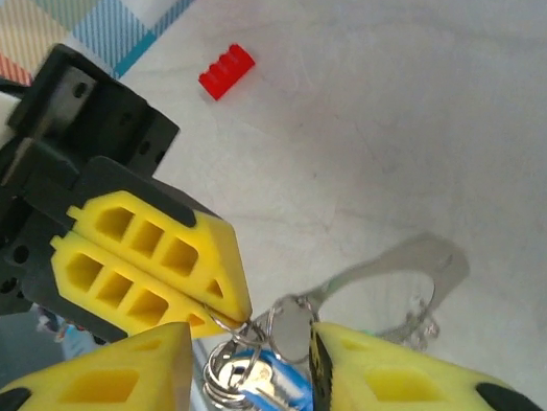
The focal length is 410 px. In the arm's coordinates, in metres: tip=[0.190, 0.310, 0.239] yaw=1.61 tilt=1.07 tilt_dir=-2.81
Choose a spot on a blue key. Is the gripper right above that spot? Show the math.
Blue key: pixel (274, 396)
Spot straight below the gripper: (413, 398)
Gap right in the image ≈ -0.021 m
Gap up in the image ≈ -0.007 m
Image right, in the arm's axes = (cos(yaw), sin(yaw)) = (cos(1.61), sin(1.61)) = (-0.039, 0.999)
Image up, in the arm's axes = (-sin(yaw), cos(yaw)) = (-0.999, -0.039)
Move = gap right × image right + gap up × image up = -0.021 × (-0.039, 0.999) + (-0.007) × (-0.999, -0.039) = (0.008, -0.021) m
Target = tip + move = (0.190, 0.310) + (0.008, -0.021) = (0.198, 0.289) m
Length of the move = √(0.008² + (-0.021)²) = 0.022 m
Lined up (within 0.02 m)? 0.022 ≥ 0.02, so no
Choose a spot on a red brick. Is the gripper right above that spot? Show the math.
Red brick: pixel (227, 72)
Spot straight below the gripper: (413, 398)
Gap right in the image ≈ -0.133 m
Gap up in the image ≈ 0.338 m
Image right, in the arm's axes = (cos(yaw), sin(yaw)) = (cos(1.61), sin(1.61)) = (-0.039, 0.999)
Image up, in the arm's axes = (-sin(yaw), cos(yaw)) = (-0.999, -0.039)
Move = gap right × image right + gap up × image up = -0.133 × (-0.039, 0.999) + 0.338 × (-0.999, -0.039) = (-0.332, -0.146) m
Target = tip + move = (0.190, 0.310) + (-0.332, -0.146) = (-0.142, 0.164) m
Length of the move = √((-0.332)² + (-0.146)²) = 0.363 m
Lined up (within 0.02 m)? 0.363 ≥ 0.02, so no
